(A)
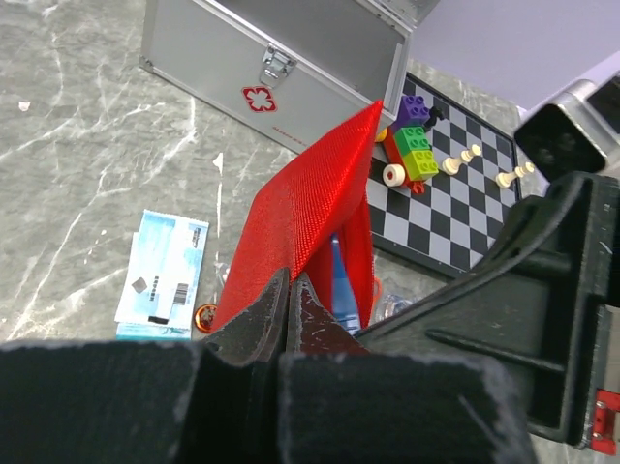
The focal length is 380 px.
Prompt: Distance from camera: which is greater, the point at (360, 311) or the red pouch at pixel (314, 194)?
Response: That would be the point at (360, 311).

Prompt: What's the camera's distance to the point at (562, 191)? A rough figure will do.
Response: About 0.15 m.

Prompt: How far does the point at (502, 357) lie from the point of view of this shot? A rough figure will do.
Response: That's 0.14 m.

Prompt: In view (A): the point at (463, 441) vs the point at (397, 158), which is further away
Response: The point at (397, 158) is the farther one.

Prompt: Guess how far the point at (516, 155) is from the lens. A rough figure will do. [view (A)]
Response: Depth: 0.66 m.

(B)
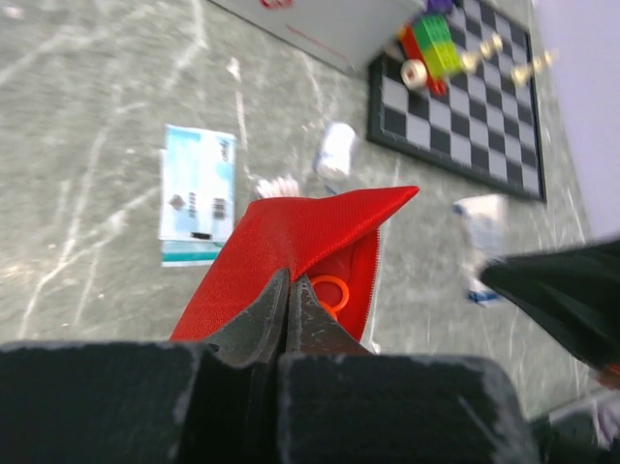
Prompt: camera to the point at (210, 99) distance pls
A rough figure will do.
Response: Around 0.36 m.

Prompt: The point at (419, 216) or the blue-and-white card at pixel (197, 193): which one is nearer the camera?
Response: The blue-and-white card at pixel (197, 193) is closer.

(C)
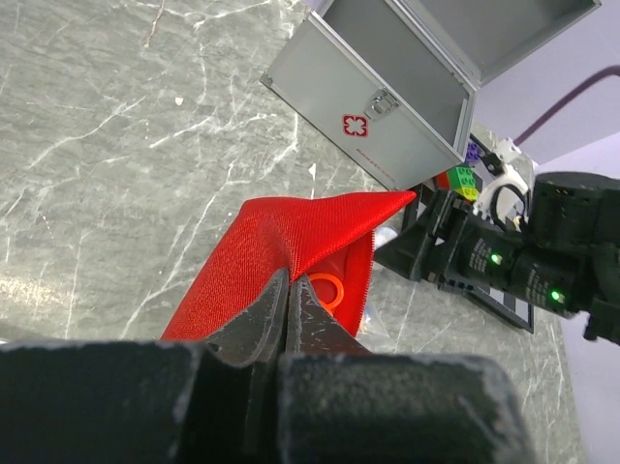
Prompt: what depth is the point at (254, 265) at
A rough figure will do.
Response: It's roughly 0.18 m from the lens.

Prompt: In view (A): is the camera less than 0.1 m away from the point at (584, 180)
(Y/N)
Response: N

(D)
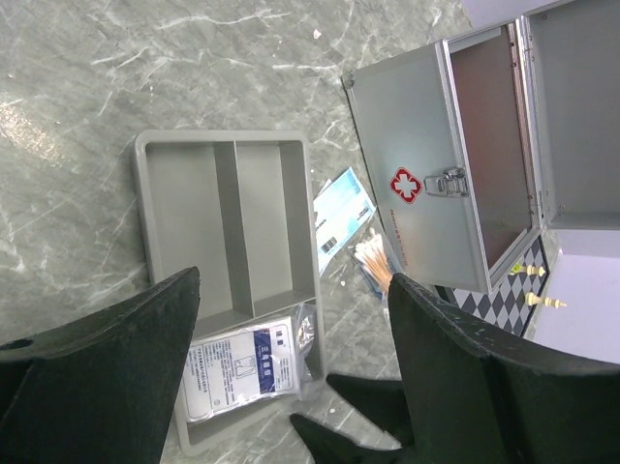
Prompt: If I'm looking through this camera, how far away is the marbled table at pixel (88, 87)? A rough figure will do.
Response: Looks like 0.25 m.

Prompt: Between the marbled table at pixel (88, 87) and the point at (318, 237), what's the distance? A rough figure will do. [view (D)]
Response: 0.23 m

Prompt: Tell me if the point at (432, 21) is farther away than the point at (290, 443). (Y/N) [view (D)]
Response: Y

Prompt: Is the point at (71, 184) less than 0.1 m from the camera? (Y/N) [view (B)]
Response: N

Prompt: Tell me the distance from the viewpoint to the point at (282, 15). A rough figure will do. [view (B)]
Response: It's about 0.38 m away.

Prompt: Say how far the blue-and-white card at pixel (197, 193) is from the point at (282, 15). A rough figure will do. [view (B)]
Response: Around 0.21 m.

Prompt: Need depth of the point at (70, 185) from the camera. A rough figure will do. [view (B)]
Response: Depth: 0.29 m.

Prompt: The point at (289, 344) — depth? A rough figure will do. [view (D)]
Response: The depth is 0.34 m.

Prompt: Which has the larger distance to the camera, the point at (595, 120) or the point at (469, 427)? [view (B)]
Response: The point at (595, 120) is further away.

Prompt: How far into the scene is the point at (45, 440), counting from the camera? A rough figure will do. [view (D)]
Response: Looks like 0.07 m.

